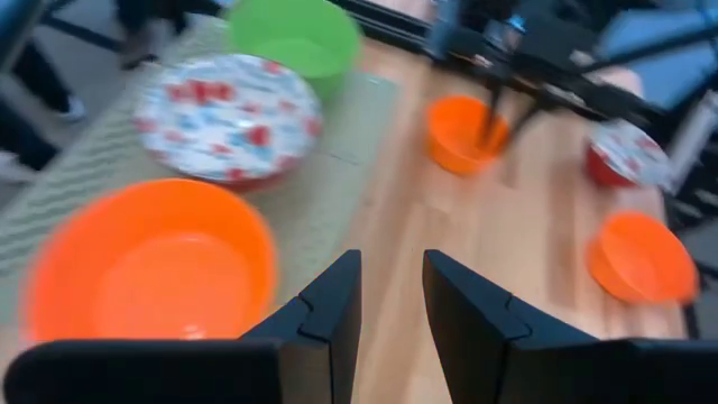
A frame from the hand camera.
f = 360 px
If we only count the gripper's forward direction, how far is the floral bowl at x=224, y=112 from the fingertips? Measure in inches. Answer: 8 inches
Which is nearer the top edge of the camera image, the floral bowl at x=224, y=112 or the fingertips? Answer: the floral bowl at x=224, y=112
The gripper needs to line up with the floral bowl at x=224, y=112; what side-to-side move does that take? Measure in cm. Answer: 12 centimetres left
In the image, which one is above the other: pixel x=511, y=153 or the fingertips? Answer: pixel x=511, y=153
